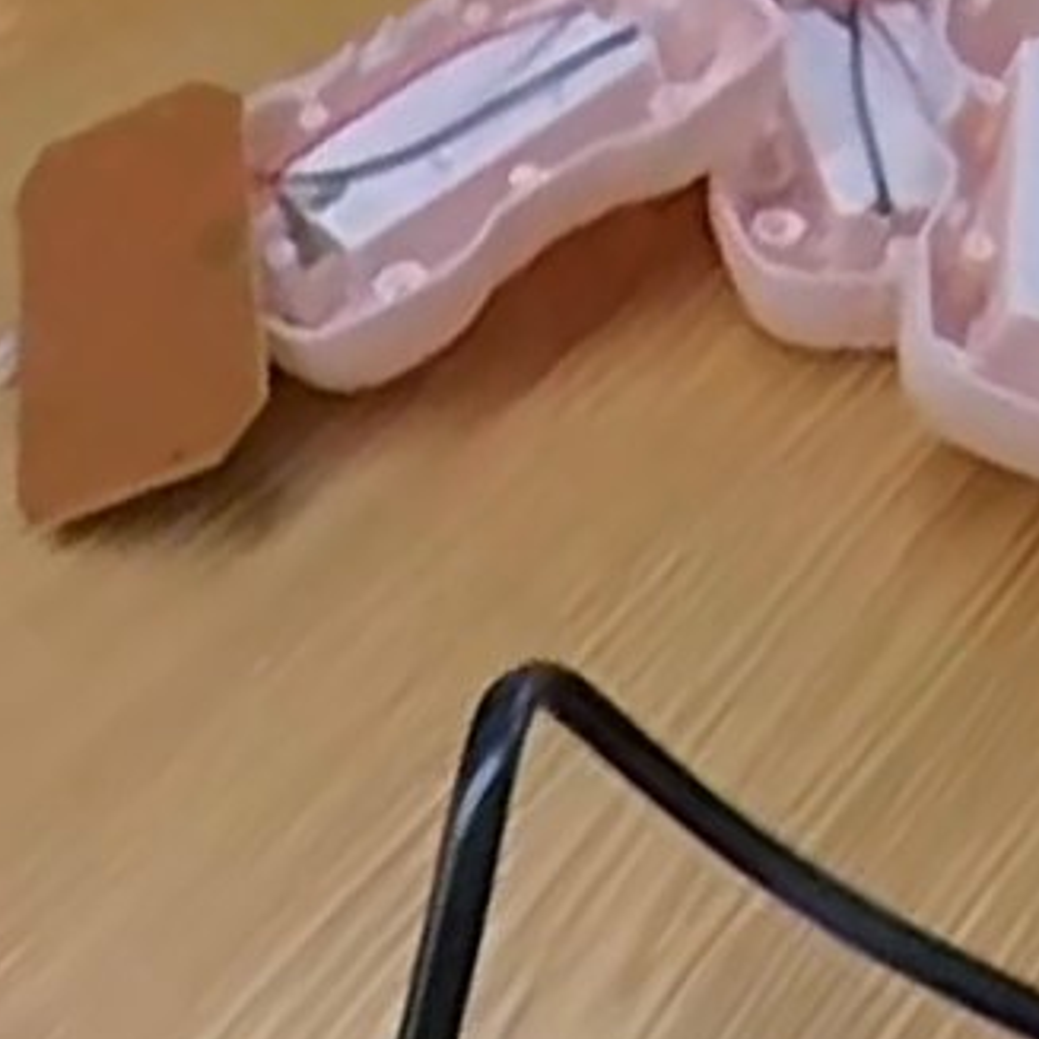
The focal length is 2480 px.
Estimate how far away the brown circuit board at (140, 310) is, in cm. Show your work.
Endpoints: (143, 102), (140, 500)
Physical size: about 5.6 cm
Size in the image = sqrt((143 - 140)^2 + (500 - 102)^2) = 398 px
Depth = focal length * physical size / size in the image = 2480 * 5.6 / 398 = 34.9 cm
